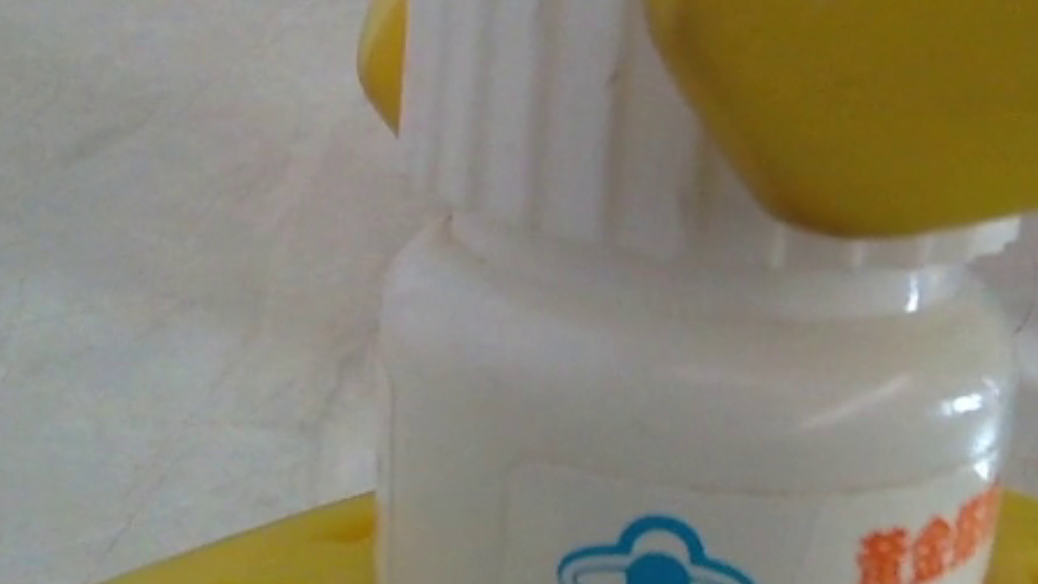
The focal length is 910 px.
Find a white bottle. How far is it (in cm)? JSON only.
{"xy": [700, 432], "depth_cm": 5.0}
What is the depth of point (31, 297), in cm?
34.3
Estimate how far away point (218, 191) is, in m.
0.39
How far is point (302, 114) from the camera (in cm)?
42.9
